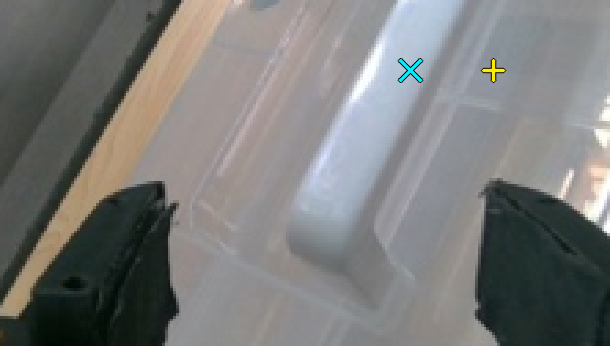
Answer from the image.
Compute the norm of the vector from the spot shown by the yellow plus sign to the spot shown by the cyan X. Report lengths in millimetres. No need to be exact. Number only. 272
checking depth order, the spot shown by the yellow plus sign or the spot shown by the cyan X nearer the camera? spot shown by the cyan X
